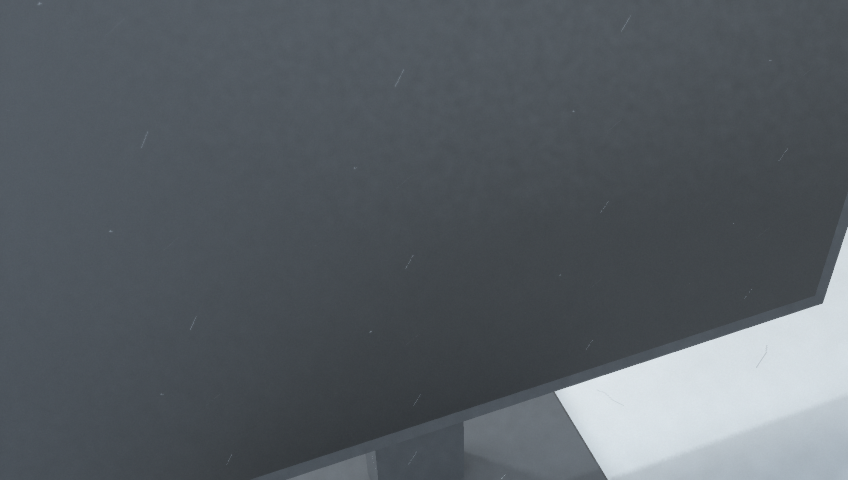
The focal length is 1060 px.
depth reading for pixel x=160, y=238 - 442 mm.
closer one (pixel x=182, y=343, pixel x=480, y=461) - Pixel x=182, y=343.
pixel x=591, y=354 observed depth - 608 mm.
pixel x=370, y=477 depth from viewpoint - 657 mm.
